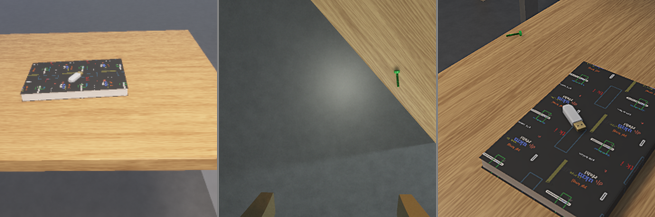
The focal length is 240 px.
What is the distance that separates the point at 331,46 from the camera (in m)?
1.077

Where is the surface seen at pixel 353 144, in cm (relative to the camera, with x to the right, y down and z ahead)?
(13.2, 18.1, 124.5)

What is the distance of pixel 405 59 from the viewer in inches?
15.59

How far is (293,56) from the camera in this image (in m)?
1.099

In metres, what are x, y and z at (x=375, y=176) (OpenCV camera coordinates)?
(0.258, 0.363, 1.309)

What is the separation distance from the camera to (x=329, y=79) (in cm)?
112.9

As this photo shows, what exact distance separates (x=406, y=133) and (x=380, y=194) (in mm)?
385

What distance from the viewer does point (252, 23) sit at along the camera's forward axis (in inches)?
41.53

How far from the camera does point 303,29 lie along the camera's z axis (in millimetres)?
1056

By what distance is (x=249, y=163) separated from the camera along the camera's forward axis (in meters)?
1.305

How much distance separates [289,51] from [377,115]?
512 millimetres

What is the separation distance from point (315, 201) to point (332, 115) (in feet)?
1.723

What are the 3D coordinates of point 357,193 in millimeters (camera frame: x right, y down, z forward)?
(165, 464, 1350)

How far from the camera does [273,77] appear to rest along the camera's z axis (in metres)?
1.136

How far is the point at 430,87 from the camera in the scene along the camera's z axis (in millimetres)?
411
